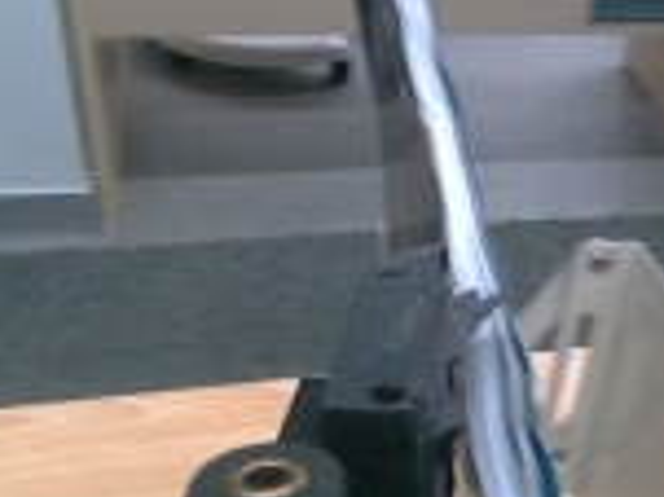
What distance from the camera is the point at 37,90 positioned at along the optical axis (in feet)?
4.956

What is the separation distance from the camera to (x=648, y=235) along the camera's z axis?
1.662 m

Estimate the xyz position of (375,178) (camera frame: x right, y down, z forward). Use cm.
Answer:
(8.9, -13.2, 180.5)

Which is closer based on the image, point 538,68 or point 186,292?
point 186,292

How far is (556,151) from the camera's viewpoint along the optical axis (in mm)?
1893

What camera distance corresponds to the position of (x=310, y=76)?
2.123m

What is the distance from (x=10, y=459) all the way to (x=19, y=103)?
3.814 feet

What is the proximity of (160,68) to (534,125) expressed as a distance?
0.813m

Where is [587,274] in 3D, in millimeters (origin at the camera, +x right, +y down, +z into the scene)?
(92, 9, 333)

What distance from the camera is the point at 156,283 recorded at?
1560 millimetres

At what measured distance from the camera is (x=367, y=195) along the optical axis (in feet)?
5.766

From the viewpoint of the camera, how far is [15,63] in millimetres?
1485

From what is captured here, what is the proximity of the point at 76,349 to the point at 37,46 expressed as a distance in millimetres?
445

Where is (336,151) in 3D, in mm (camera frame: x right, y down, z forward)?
(16, -187, 1881)

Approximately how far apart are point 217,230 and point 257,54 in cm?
50.0

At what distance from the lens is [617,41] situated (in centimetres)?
225.2

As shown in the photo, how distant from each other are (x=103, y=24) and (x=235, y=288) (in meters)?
0.440

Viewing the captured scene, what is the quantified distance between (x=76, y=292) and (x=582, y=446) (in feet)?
4.165

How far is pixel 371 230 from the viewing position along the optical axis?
1.668 m
